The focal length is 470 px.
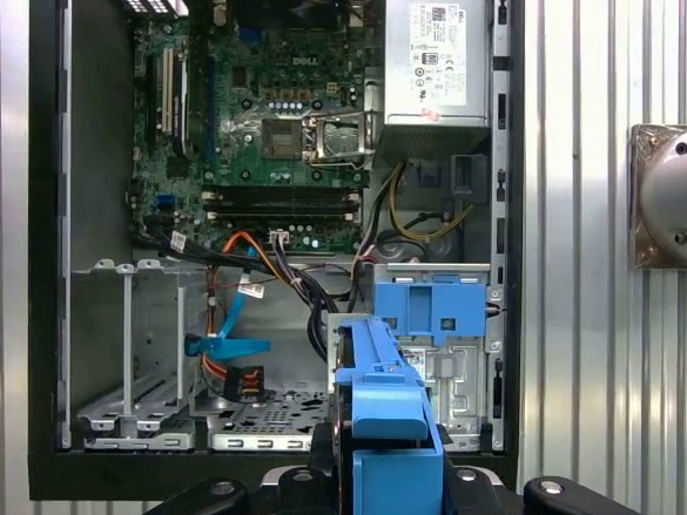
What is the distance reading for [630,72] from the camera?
0.52 metres

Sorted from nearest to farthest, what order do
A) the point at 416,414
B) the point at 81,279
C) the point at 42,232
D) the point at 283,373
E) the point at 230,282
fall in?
the point at 416,414, the point at 42,232, the point at 81,279, the point at 230,282, the point at 283,373

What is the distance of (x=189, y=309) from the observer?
15.11 inches

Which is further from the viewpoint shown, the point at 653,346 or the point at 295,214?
the point at 653,346

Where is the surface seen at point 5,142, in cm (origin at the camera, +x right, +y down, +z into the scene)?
(-37.1, -12.6, 51.0)

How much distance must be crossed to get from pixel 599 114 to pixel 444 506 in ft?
1.74

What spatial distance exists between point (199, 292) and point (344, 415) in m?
0.31

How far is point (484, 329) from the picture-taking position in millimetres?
340

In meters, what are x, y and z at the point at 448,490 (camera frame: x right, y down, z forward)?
(0.025, 0.055, 0.108)

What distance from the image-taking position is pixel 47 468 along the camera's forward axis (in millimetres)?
333

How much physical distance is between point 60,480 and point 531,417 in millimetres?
455

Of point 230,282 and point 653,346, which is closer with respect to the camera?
point 230,282

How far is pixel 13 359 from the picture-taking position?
50.8 centimetres

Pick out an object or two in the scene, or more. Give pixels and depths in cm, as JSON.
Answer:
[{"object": "disk", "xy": [384, 385], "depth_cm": 13.0}]

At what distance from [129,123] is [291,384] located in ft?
1.06

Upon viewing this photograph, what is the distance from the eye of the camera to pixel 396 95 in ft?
1.16

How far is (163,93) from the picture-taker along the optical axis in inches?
18.87

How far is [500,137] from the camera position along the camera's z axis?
344 mm
